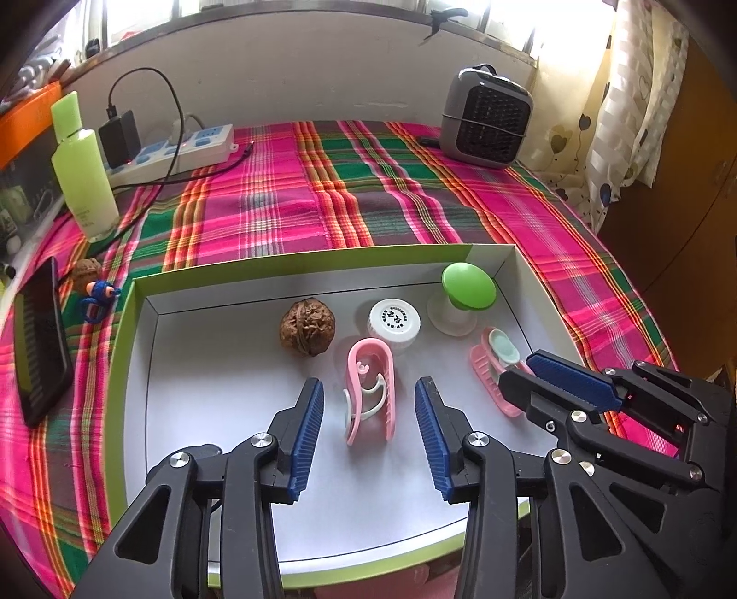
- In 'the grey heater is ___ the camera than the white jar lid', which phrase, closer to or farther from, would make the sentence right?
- farther from
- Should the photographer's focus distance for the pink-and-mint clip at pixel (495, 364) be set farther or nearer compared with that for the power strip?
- nearer
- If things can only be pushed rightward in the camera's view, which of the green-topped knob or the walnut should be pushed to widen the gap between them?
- the green-topped knob
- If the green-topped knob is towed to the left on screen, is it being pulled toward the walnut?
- yes
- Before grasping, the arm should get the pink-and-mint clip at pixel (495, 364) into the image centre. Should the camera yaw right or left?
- right
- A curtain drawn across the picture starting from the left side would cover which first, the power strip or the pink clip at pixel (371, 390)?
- the power strip
